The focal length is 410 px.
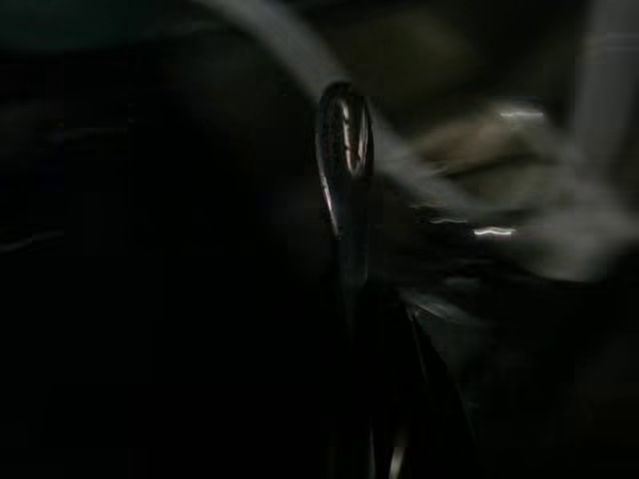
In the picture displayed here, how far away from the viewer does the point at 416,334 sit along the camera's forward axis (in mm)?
81

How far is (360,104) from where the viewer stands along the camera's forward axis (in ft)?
0.403
